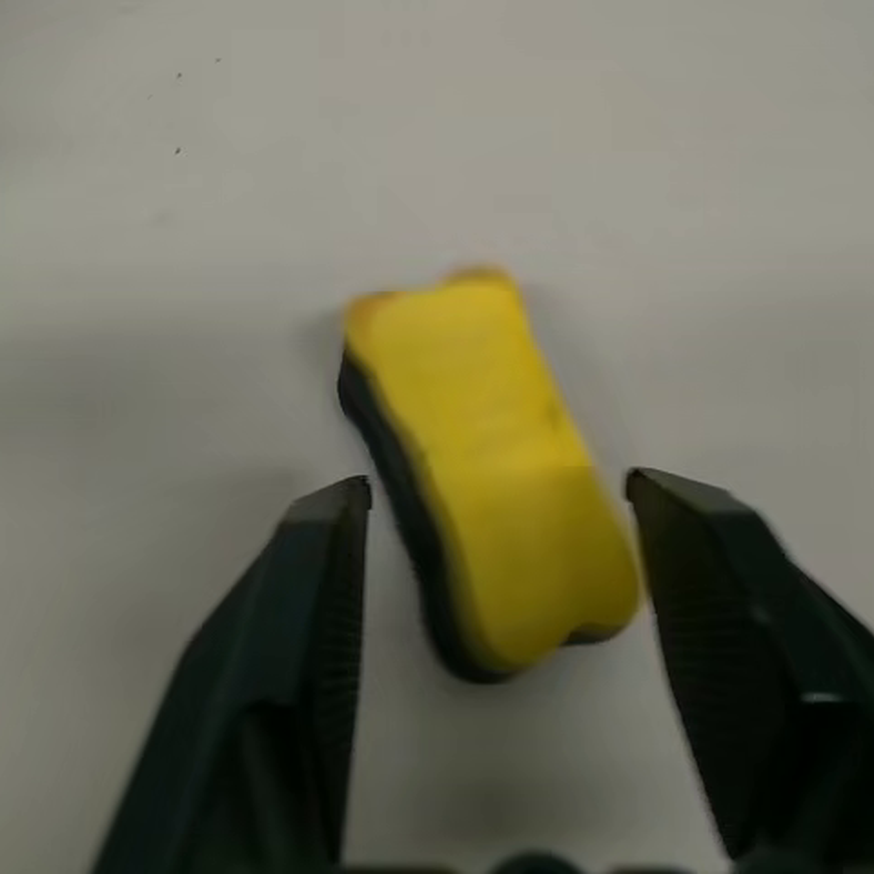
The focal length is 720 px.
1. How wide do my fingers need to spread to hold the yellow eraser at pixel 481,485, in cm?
About 3.4 cm.
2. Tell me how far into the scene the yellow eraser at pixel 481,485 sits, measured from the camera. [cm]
I'd estimate 11.3 cm.
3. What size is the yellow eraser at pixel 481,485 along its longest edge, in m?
It comes to about 0.063 m.
